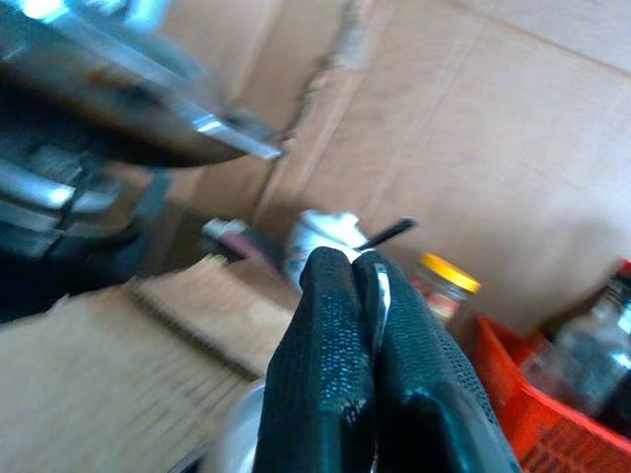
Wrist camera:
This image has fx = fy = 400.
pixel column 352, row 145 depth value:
0.562 meters
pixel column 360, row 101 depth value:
0.557 meters
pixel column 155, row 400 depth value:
0.209 meters
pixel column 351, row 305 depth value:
0.069 meters
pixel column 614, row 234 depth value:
0.489 meters
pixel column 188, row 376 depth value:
0.240 meters
